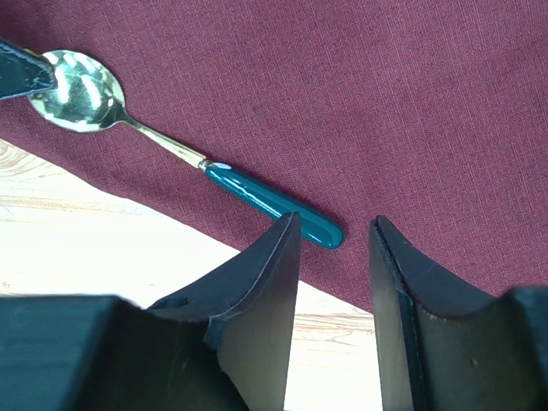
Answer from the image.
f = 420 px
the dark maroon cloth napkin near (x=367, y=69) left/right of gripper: right
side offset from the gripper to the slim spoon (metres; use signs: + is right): -0.133
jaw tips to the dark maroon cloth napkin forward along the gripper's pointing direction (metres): 0.098
